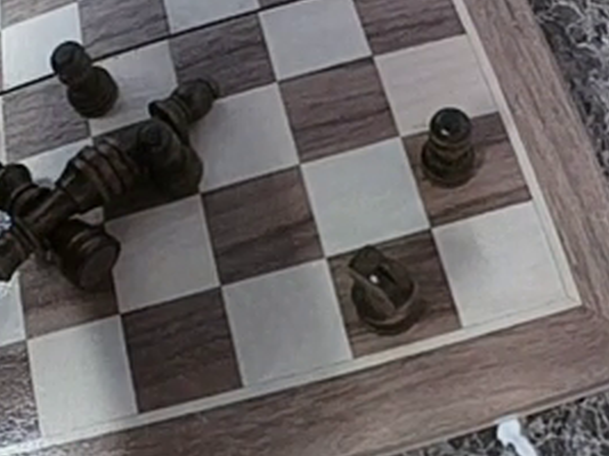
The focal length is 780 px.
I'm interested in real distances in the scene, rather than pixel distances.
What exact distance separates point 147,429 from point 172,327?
3.0 cm

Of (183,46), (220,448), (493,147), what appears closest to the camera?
(220,448)

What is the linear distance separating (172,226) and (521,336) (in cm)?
10.4

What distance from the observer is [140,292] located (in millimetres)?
221

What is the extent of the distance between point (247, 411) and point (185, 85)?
98 millimetres

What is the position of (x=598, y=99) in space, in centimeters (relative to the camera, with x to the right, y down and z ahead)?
(10.0, -4.4, 25.3)

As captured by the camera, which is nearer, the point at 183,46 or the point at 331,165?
the point at 331,165

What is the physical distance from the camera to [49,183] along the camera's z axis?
0.238 m

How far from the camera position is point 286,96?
237mm

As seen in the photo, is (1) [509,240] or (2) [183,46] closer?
(1) [509,240]

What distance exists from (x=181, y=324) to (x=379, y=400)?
5.9cm

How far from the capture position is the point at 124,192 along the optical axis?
233 millimetres

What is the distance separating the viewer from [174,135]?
21.4cm

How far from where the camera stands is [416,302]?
0.211 m

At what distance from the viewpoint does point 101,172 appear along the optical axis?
0.702 feet

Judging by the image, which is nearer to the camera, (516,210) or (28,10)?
(516,210)

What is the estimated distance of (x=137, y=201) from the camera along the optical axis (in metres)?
0.231

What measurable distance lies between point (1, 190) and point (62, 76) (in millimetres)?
39

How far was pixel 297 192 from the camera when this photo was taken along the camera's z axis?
0.226 metres

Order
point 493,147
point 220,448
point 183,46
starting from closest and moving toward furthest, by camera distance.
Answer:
point 220,448
point 493,147
point 183,46

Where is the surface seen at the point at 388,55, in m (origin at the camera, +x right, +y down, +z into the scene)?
(0.026, -0.053, 0.238)

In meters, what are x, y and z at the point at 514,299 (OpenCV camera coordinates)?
(0.057, 0.019, 0.207)

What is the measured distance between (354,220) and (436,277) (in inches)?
1.12
